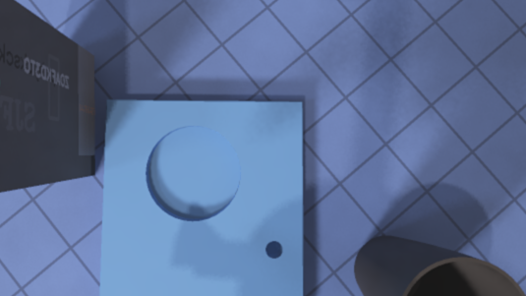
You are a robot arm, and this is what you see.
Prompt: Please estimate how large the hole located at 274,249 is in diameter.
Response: 0.009m

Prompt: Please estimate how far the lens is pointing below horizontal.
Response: 85°

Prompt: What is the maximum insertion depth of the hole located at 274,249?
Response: 0.009m

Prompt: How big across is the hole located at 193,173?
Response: 0.050m

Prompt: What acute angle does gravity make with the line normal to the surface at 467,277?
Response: 85°

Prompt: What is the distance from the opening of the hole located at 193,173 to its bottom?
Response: 0.008m

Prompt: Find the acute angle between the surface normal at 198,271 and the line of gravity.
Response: 0°

